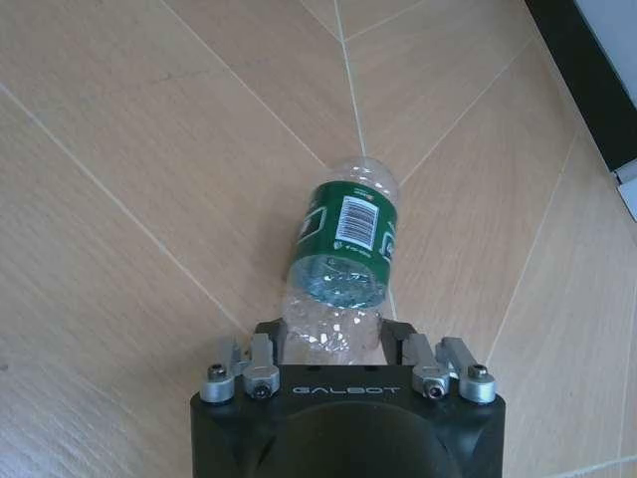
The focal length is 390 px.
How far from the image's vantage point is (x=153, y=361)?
205 mm

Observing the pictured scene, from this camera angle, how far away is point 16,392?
0.567ft

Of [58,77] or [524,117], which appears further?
[524,117]

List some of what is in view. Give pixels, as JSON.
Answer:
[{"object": "green label", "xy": [343, 240]}]

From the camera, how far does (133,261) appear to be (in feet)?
0.721

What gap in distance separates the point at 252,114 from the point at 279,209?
8.4 cm

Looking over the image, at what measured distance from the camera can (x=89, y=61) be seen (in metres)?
0.256

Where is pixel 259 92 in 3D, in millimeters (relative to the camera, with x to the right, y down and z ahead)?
(-44, -124, 319)

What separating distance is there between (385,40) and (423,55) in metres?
0.063

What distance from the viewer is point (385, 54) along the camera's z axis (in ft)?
1.426

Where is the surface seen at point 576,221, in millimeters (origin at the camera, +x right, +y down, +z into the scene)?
(343, -27, 502)

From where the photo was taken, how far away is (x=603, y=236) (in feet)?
1.706

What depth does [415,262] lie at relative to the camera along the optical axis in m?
0.331

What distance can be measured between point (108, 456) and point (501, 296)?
0.336 m

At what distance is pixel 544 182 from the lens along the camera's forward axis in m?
0.502

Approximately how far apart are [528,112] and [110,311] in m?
0.599

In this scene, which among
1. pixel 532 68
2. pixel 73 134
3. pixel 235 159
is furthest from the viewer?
pixel 532 68

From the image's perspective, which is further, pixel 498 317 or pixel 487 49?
pixel 487 49
